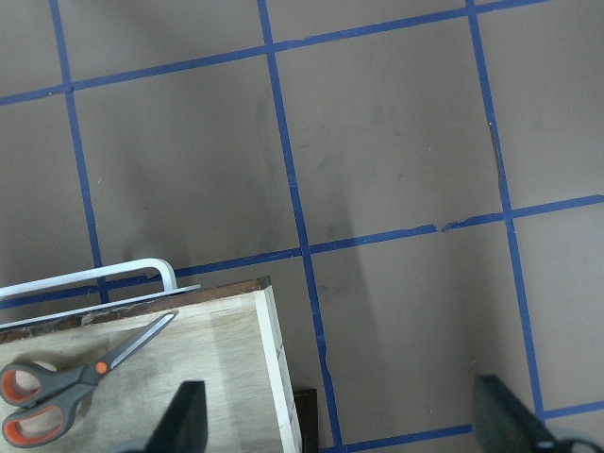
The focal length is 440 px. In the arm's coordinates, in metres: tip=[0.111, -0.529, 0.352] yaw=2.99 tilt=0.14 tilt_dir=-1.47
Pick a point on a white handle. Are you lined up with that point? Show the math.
White handle: at (168, 278)
Spot straight below the gripper: (326, 287)
Gap right in the picture ≈ -0.135 m
Gap up in the picture ≈ 0.024 m
Picture right, in the arm's axes = (cos(yaw), sin(yaw)) = (cos(2.99), sin(2.99)) = (-0.989, 0.151)
Picture up, in the arm's axes = (-sin(yaw), cos(yaw)) = (-0.151, -0.989)
Move = gap right × picture right + gap up × picture up = -0.135 × (-0.989, 0.151) + 0.024 × (-0.151, -0.989) = (0.130, -0.044) m
New position = tip + move = (0.111, -0.529) + (0.130, -0.044) = (0.241, -0.573) m
Distance to move = √(0.130² + (-0.044)²) = 0.137 m
Lined up (within 0.02 m)? 0.137 ≥ 0.02, so no
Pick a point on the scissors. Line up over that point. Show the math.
Scissors: at (49, 395)
Spot straight below the gripper: (326, 287)
Gap right in the picture ≈ -0.232 m
Gap up in the picture ≈ -0.070 m
Picture right, in the arm's axes = (cos(yaw), sin(yaw)) = (cos(2.99), sin(2.99)) = (-0.989, 0.151)
Picture up, in the arm's axes = (-sin(yaw), cos(yaw)) = (-0.151, -0.989)
Move = gap right × picture right + gap up × picture up = -0.232 × (-0.989, 0.151) + (-0.070) × (-0.151, -0.989) = (0.240, 0.034) m
New position = tip + move = (0.111, -0.529) + (0.240, 0.034) = (0.351, -0.495) m
Distance to move = √(0.240² + 0.034²) = 0.242 m
Lined up already (within 0.02 m)? 0.242 ≥ 0.02, so no
